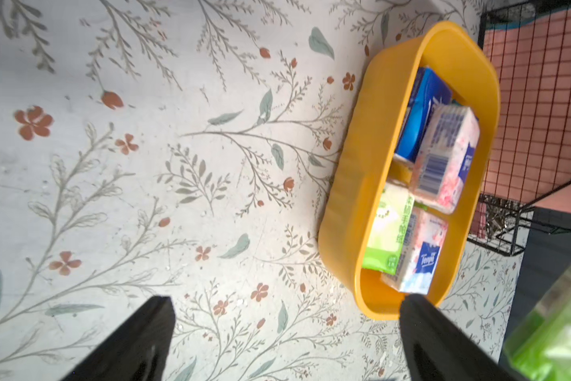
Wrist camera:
fingertip plane to the lime green plastic-wrapped tissue packet at pixel (x=563, y=345) ... 35 mm
the lime green plastic-wrapped tissue packet at pixel (x=563, y=345) left/right from fingers ... right by 172 mm
the lime green plastic-wrapped tissue packet at pixel (x=563, y=345) above/below tool axis (wrist cam) ... down by 82 mm
